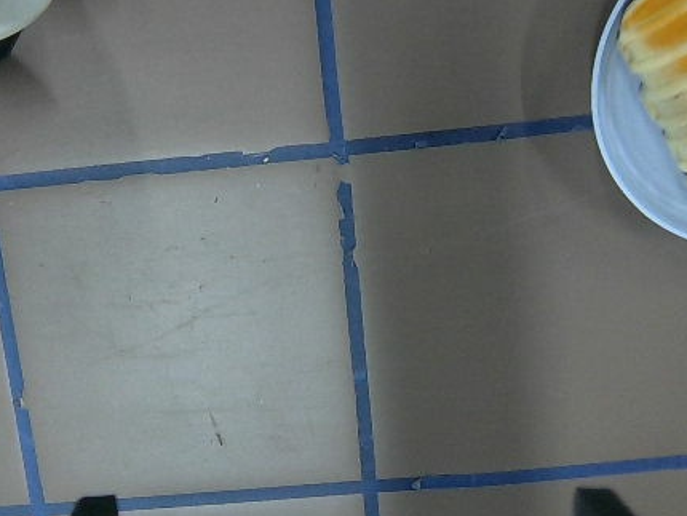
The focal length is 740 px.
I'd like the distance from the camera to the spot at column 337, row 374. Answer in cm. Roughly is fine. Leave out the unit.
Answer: 52
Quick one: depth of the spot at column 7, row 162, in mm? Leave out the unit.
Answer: 486
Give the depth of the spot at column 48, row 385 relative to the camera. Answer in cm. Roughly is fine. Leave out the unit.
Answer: 52
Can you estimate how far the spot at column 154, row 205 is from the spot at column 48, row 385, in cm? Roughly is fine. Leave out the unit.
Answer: 16
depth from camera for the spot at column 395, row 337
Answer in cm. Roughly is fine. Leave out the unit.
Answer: 52
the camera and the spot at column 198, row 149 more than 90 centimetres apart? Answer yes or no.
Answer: no
